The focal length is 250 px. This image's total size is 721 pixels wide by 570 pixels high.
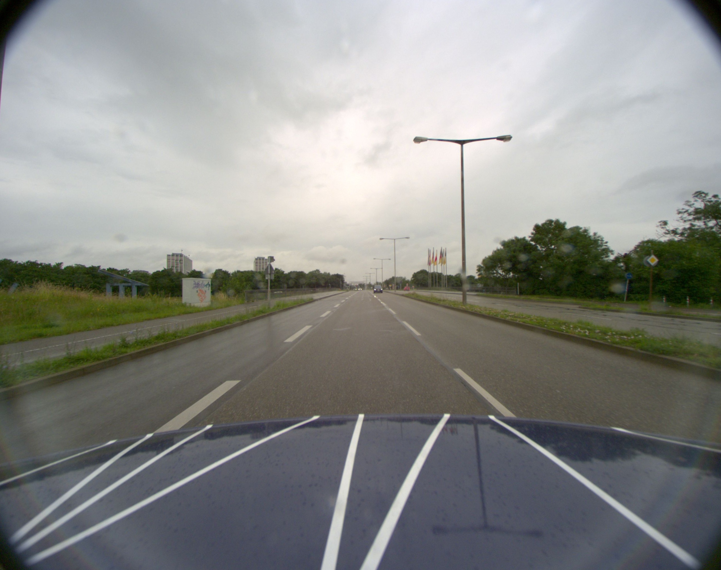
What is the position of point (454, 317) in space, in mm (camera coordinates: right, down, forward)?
(4421, 1401, 12100)

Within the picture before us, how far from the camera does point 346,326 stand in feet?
34.0

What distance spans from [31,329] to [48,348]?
145 inches

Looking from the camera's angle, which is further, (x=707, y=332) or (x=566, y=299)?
(x=566, y=299)

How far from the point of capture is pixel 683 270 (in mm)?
21302

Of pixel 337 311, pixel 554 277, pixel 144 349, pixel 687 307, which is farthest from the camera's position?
pixel 554 277

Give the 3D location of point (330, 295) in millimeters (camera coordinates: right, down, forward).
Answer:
(-4990, 1243, 40140)

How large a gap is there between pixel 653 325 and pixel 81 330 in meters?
21.2

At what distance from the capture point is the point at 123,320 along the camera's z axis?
1154cm

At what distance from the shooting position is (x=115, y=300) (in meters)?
13.7

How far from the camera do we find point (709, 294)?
22639 mm

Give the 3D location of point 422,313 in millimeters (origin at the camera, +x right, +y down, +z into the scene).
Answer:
(3337, 1412, 13892)

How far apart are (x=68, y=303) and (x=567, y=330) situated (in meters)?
22.9

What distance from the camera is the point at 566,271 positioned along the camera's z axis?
27491 millimetres

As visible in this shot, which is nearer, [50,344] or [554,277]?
[50,344]

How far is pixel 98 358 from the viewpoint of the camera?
5.71m

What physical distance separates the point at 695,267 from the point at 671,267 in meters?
1.38

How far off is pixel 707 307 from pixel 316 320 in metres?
29.4

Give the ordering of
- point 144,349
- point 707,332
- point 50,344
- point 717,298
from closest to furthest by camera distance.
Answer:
point 144,349, point 50,344, point 707,332, point 717,298

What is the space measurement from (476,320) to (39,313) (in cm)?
1847

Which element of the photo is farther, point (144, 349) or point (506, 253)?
point (506, 253)

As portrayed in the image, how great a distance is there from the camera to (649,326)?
950 cm

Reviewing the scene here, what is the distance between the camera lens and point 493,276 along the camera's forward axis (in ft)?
150
